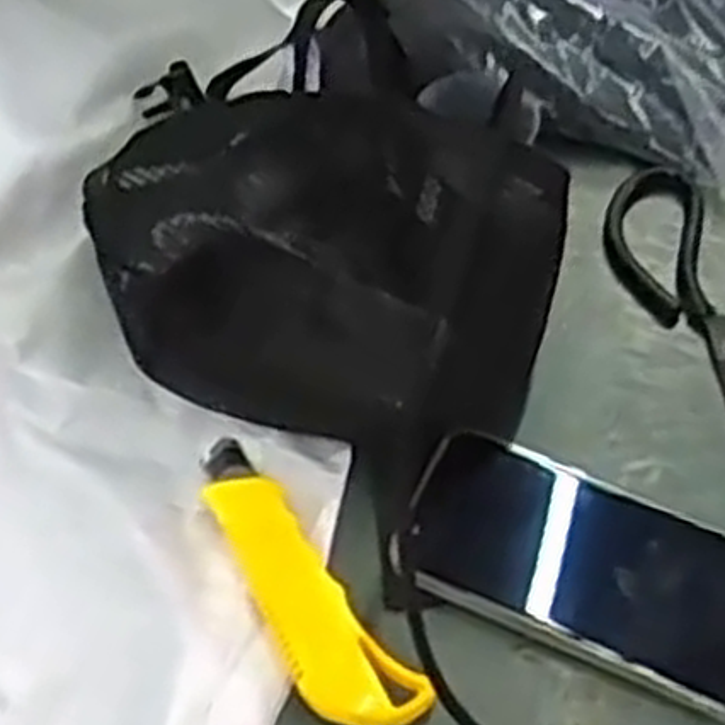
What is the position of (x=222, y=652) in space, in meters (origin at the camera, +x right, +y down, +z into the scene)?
(-0.057, 0.117, 0.519)

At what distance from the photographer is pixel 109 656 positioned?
1.717 ft

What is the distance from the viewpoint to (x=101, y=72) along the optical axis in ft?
2.220

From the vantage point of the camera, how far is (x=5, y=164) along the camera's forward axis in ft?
2.014

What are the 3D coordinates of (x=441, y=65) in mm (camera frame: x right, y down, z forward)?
(44, -165, 680)

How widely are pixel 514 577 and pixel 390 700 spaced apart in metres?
0.075

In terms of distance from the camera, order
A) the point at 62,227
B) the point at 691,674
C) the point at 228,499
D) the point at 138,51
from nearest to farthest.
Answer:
the point at 691,674, the point at 228,499, the point at 62,227, the point at 138,51

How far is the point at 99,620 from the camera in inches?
20.90

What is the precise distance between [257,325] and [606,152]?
0.788ft

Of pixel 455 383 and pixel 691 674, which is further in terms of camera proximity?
pixel 455 383

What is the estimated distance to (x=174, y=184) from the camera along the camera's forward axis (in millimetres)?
612

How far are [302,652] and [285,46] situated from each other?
1.005ft

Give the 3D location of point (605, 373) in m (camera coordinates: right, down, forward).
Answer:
(0.118, 0.005, 0.598)

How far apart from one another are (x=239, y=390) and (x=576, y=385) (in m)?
0.160

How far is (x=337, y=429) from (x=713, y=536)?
17.3 centimetres

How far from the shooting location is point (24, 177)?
61.7 cm

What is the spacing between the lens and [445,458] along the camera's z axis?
56.5 cm

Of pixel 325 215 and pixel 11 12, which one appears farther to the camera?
pixel 11 12

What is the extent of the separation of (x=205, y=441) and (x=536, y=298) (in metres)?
0.166

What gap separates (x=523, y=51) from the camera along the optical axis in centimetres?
67.5

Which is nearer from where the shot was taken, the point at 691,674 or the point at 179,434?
the point at 691,674

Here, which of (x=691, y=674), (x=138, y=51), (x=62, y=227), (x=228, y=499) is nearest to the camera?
(x=691, y=674)

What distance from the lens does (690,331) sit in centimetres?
61.2
